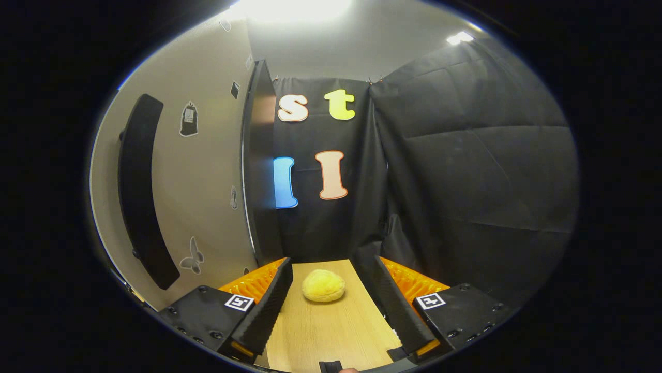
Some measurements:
Is pixel <275, 150> further back in the scene than the open door seen at <207, 170>?
Options: Yes | No
Yes
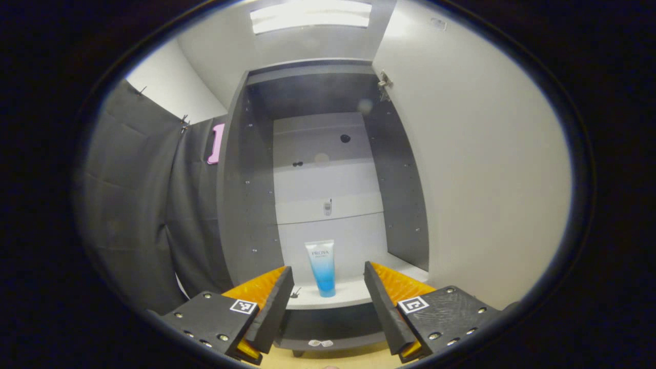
Is the tube seen at <321, 266> further back in the scene than pixel <295, 146>?
Options: No | Yes
No
